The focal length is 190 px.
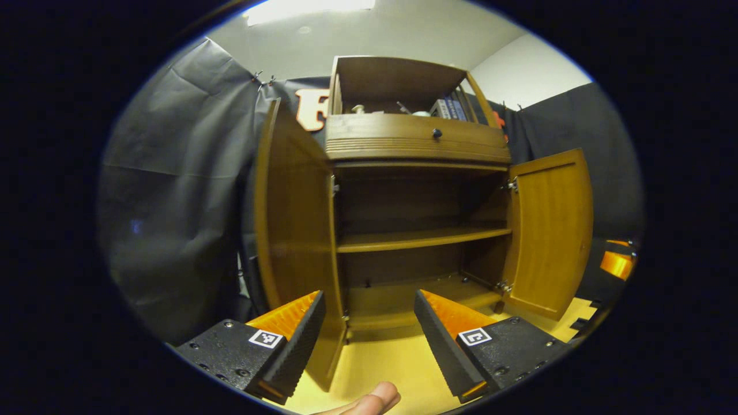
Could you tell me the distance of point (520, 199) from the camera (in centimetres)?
40.3

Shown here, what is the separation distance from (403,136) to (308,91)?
758mm

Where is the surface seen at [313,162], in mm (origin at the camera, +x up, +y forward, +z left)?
(91, 288, 90)

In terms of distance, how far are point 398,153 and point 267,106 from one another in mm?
819

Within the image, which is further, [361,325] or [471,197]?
[471,197]

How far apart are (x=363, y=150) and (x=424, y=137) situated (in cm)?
16.2

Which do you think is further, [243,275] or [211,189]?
[243,275]

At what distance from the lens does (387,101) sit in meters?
0.78

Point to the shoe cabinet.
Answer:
[415,173]

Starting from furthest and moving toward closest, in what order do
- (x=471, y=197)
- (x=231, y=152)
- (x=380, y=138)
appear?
(x=471, y=197), (x=231, y=152), (x=380, y=138)

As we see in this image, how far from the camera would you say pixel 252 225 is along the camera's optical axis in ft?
2.13

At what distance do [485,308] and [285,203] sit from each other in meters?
0.80

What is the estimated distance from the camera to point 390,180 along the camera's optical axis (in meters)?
0.77

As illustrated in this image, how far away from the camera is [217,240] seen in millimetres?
465

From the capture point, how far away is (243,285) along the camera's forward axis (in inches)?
23.52

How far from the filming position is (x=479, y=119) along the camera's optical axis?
0.80 m

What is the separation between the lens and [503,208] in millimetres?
489

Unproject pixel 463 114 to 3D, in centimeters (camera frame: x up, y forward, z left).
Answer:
(47.4, 62.7, -41.8)
